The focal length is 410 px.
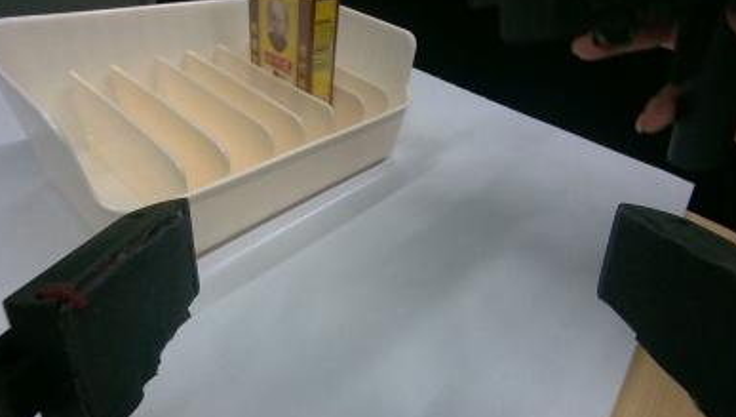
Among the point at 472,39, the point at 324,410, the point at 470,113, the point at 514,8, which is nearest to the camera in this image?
the point at 514,8

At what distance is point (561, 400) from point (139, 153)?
244mm

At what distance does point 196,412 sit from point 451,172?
0.798 feet

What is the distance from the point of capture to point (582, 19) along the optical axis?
5.08 inches

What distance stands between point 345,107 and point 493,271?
0.477ft

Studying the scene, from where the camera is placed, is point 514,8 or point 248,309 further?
point 248,309

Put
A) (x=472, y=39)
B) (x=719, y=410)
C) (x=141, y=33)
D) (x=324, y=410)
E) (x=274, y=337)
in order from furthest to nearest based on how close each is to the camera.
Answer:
(x=472, y=39)
(x=141, y=33)
(x=274, y=337)
(x=324, y=410)
(x=719, y=410)

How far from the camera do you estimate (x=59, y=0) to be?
4.602 ft

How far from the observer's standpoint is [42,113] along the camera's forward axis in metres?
0.15

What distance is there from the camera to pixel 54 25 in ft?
0.74

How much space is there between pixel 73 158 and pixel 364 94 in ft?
0.63

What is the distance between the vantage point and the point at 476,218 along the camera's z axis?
0.29m

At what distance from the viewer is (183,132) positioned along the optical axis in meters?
0.22

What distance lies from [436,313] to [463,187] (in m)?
0.13

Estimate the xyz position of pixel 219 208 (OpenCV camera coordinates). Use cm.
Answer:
(-7.7, 0.0, 21.2)

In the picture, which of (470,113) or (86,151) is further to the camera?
(470,113)

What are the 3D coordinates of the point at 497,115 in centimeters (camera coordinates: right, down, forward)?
(13.6, -9.8, 43.3)

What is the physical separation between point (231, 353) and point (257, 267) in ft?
0.17

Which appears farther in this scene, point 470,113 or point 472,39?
point 472,39

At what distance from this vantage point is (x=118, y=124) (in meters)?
0.22

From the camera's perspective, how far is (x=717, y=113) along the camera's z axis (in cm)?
18.9

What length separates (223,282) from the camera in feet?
0.71

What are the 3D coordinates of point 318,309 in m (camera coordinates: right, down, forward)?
(-0.026, 0.052, 0.215)
